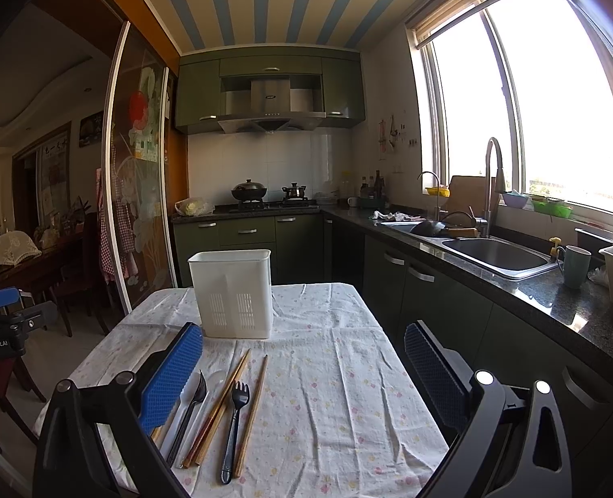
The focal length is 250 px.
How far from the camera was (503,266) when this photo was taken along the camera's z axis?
0.772 m

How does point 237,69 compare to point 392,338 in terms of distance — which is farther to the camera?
point 237,69

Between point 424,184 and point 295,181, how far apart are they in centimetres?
138.4

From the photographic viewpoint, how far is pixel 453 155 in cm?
139.6

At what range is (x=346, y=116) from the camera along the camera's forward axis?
2091mm

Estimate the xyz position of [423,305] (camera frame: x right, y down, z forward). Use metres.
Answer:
(0.378, 0.179, 0.730)

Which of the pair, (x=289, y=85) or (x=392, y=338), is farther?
(x=289, y=85)

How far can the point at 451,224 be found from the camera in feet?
3.665

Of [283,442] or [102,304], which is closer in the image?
[283,442]

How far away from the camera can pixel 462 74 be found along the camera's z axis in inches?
42.31

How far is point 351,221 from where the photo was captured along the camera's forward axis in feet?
4.538

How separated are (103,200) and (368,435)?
141.8 cm

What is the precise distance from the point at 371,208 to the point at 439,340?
1500mm

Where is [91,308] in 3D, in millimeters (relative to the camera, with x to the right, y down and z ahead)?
(-2127, 566, 1725)

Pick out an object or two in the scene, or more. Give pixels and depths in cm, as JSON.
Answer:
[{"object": "black spoon", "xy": [189, 410], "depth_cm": 25.8}, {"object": "black fork", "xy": [234, 427], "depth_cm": 24.5}, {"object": "counter", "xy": [343, 394], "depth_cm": 30.7}, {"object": "single chopstick", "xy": [254, 410], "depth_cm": 27.4}]

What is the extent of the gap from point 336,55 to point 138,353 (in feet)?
8.792

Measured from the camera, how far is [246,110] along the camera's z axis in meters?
2.243

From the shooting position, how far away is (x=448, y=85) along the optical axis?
1.241 meters
